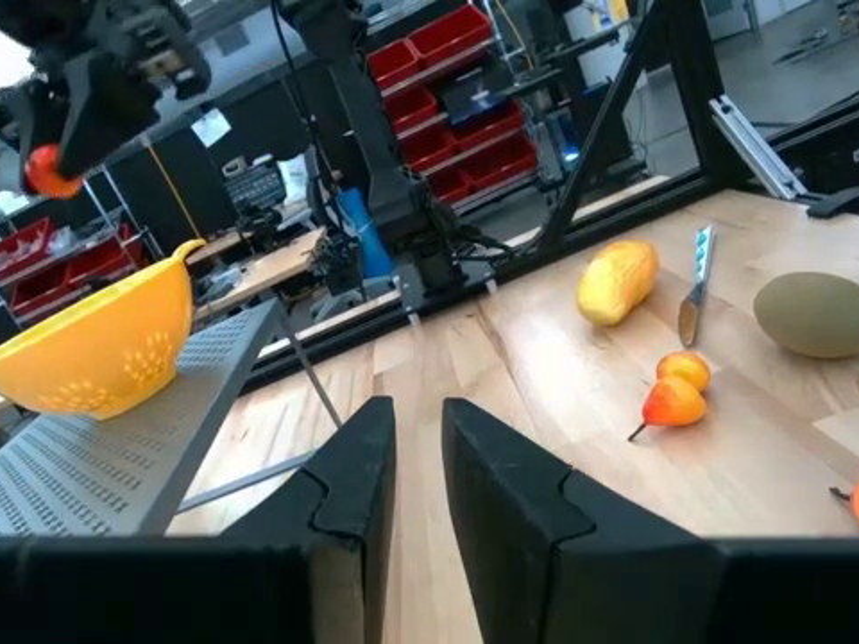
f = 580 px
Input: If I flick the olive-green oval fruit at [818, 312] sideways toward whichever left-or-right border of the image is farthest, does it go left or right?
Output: Left
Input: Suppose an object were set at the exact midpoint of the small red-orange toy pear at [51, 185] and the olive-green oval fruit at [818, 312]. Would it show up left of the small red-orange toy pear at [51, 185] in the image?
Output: No
